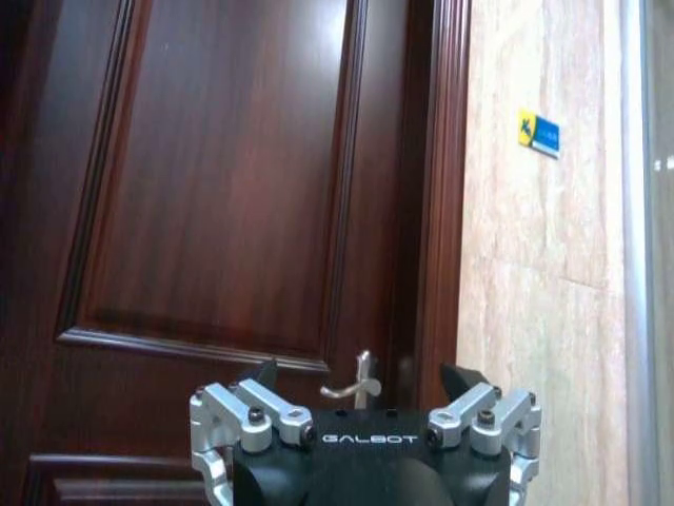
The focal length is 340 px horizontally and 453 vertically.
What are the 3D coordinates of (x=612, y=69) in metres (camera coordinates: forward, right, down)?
(0.901, 0.694, -0.359)

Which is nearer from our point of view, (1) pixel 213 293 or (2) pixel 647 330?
(1) pixel 213 293

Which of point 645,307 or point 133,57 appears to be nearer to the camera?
point 133,57

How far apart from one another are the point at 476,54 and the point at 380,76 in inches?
8.02

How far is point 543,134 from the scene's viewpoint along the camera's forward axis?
2.556ft

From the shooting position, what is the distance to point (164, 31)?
601mm

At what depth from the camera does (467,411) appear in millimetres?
129

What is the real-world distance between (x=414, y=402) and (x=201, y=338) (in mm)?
374

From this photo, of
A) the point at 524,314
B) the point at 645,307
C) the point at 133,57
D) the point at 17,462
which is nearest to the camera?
the point at 17,462

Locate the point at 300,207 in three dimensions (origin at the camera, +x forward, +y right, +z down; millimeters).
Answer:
(660, -88, -66)

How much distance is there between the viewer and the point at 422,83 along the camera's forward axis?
2.357ft

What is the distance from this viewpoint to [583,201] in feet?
2.64

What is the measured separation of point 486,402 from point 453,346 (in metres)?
0.50

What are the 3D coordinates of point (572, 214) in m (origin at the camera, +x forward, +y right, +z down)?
(0.785, 0.516, -0.065)

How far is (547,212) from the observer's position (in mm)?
757

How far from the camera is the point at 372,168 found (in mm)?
721

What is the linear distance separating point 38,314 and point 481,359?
73.2cm

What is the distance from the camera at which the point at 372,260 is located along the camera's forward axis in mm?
700

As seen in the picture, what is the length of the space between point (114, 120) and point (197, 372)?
1.115ft

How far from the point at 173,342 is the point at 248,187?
236mm

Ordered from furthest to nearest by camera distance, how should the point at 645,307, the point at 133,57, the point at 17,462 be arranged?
the point at 645,307
the point at 133,57
the point at 17,462

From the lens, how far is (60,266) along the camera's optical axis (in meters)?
0.51

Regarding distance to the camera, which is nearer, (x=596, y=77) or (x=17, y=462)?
(x=17, y=462)
